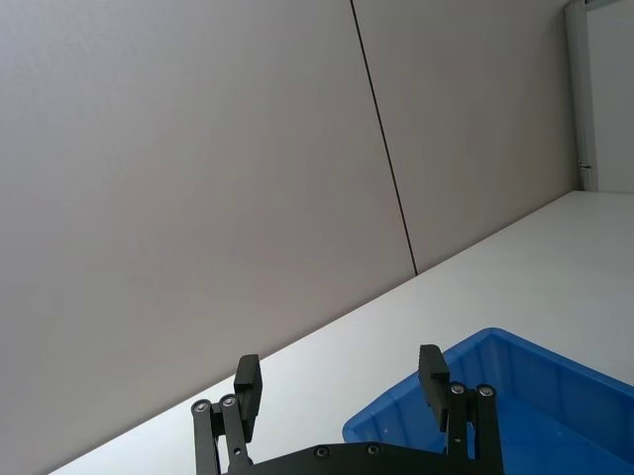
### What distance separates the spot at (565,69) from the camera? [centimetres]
About 71.5 centimetres.

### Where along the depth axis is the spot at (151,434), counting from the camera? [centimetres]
About 45.4 centimetres.

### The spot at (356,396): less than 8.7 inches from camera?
No.

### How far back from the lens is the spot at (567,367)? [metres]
About 0.297 metres.

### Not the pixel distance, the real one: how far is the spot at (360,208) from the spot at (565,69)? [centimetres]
About 49.1 centimetres.

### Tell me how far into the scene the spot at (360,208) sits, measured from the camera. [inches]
About 23.2 inches.

